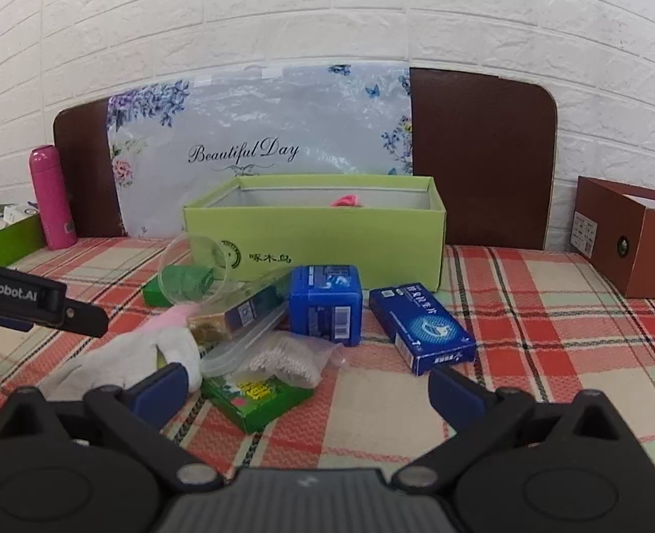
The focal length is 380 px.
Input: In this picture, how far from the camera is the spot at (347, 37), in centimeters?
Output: 45.0
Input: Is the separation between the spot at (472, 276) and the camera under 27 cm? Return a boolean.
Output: false
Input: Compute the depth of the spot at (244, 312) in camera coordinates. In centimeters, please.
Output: 27.9
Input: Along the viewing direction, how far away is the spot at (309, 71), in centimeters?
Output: 45.9
